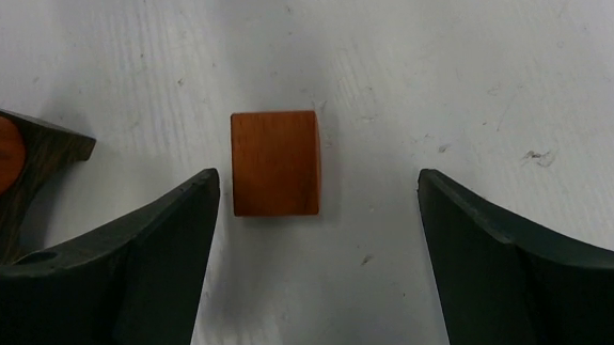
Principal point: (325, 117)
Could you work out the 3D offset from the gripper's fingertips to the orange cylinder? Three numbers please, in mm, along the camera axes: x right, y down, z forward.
[-99, -9, -22]
